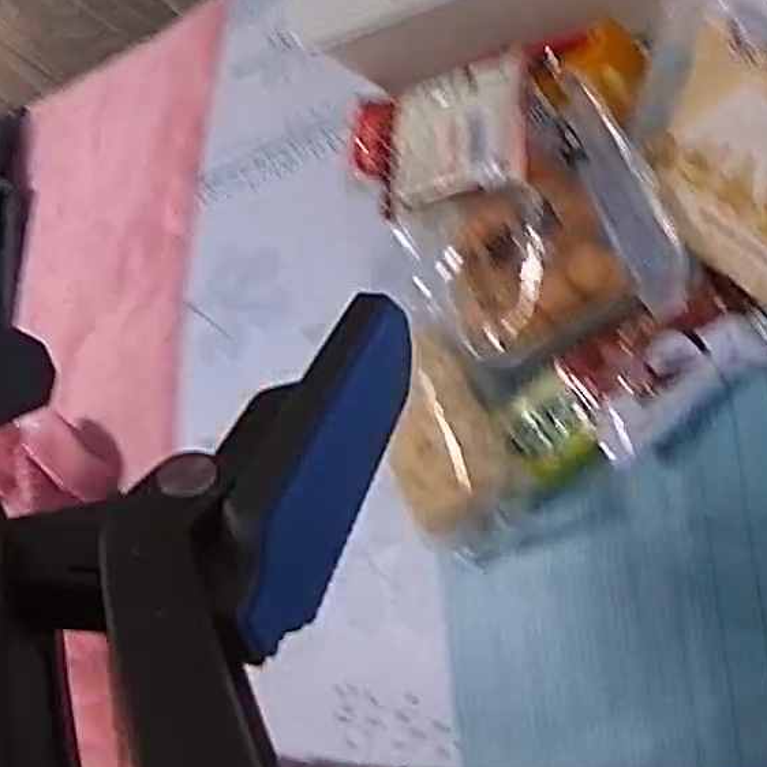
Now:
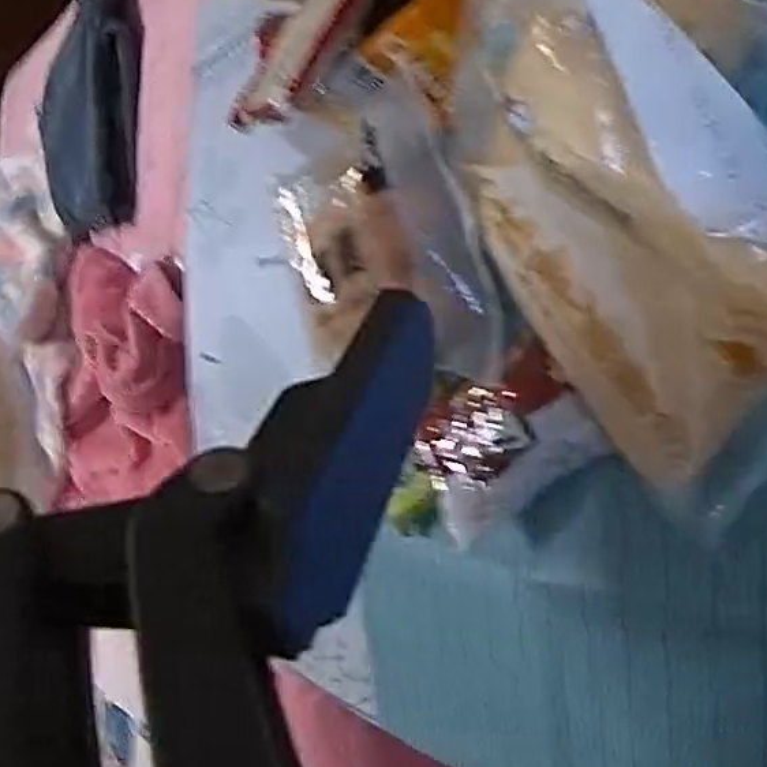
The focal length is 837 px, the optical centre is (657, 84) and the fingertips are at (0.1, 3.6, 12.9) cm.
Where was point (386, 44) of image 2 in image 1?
[565, 80]
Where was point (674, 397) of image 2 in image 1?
out of view
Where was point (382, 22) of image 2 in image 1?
[563, 60]
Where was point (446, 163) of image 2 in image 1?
[628, 145]
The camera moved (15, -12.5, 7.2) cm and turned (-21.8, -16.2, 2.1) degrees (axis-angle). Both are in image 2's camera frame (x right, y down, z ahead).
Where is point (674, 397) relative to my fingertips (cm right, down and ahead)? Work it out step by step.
Match in image 1: out of view, so can't triangulate
Depth by eye ≈ 19.0 cm
Right of the camera ≈ 0.4 cm
Down from the camera ≈ 7.5 cm
Offset = (right, down, depth) − fingertips = (0.4, 7.5, 19.0) − (0.1, 3.6, 12.9) = (0.3, 3.9, 6.1) cm
Would the fingertips close on that exact spot? no
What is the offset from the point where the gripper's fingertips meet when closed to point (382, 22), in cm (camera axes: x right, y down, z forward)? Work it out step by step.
Match in image 1: (563, 60)
Lens distortion: small
Corrected for the turn = (563, 60) rotated by (21.8, 16.2, -2.1) degrees = (799, -284)
Disparity in x = 799 − 382 = 417 px
Pixels from centre = 799 − 657 = 142 px
Depth = (focal length × move right − pixels from centre × move ahead) ÷ disparity = (837 × 15 − 142 × 7.2) ÷ 417 = (12555 − 1022.4) ÷ 417 = 11532.6 ÷ 417 = 27.7 cm
Right of the camera ≈ -9.5 cm
Down from the camera ≈ -2.1 cm
Offset = (right, down, depth) − fingertips = (-9.5, -2.1, 27.7) − (0.1, 3.6, 12.9) = (-9.6, -5.7, 14.8) cm
Would the fingertips close on that exact spot? no
